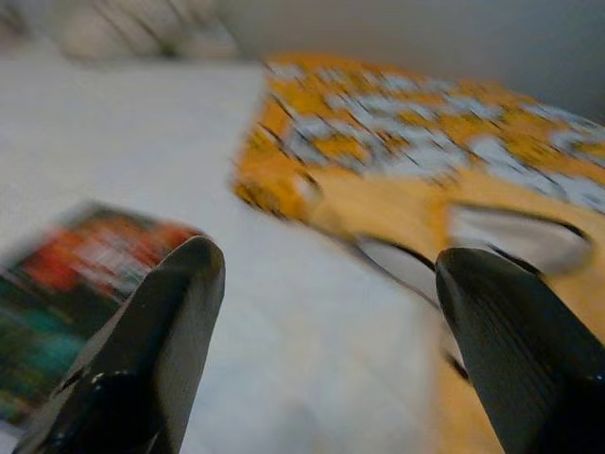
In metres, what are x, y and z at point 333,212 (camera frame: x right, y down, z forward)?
(0.030, -0.014, 0.401)

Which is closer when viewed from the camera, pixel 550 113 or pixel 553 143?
pixel 553 143

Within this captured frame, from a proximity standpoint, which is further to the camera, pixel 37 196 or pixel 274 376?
pixel 37 196

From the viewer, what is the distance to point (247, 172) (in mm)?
526

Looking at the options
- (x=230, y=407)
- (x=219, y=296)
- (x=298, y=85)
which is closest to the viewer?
(x=219, y=296)

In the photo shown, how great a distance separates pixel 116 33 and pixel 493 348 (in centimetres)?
121.3

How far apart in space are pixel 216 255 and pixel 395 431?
0.21 meters

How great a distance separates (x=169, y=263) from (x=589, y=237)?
33.0cm

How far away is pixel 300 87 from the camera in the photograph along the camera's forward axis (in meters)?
0.96

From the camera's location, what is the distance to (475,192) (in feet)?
1.25

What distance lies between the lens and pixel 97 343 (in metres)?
0.06

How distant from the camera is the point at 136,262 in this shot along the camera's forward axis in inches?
13.64

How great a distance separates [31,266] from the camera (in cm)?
33.2

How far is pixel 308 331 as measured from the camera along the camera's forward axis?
0.30m

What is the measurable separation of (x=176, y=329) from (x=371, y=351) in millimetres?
245

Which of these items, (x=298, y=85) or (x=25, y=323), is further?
(x=298, y=85)

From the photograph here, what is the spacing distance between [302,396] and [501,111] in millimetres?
953

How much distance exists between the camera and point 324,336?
11.62 inches

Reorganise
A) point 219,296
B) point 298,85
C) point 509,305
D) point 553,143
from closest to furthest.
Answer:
point 509,305, point 219,296, point 553,143, point 298,85

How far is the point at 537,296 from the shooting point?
71 mm

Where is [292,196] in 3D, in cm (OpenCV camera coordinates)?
(-1.3, -3.3, 43.4)

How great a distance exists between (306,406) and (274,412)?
0.02 m

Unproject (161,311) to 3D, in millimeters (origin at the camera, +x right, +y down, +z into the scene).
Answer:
(-25, 15, 66)
